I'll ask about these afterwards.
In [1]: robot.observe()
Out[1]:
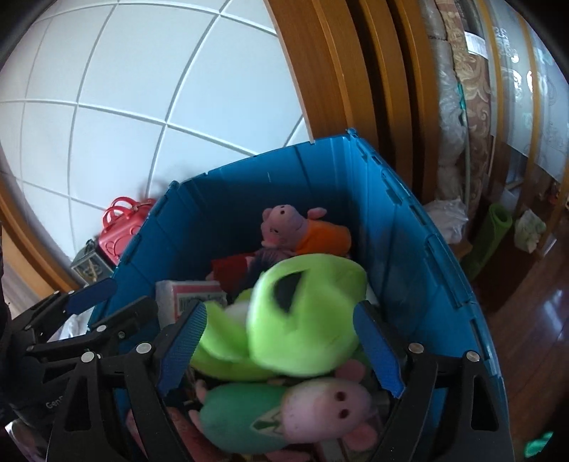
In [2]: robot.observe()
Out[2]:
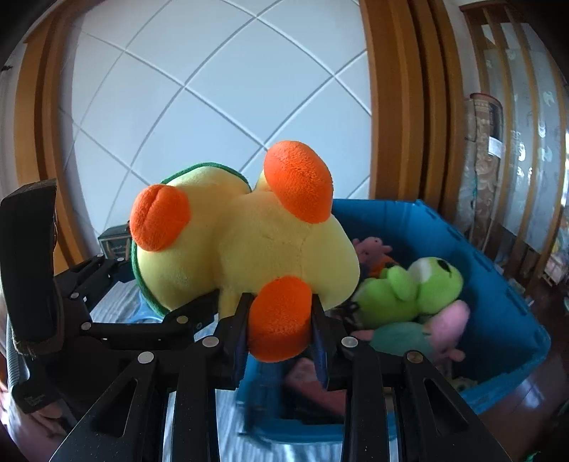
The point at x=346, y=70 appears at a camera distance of 25.1 inches.
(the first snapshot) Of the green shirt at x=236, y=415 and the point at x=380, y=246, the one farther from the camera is the point at x=380, y=246.
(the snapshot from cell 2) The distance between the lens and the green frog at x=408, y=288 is 11.0 inches.
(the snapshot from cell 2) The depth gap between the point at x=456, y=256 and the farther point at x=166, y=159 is 15.2 inches.
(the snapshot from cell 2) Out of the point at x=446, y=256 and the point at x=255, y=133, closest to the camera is the point at x=446, y=256.
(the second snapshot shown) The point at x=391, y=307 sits 11.2 inches from the camera.
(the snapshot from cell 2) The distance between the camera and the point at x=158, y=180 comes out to 30.4 inches.
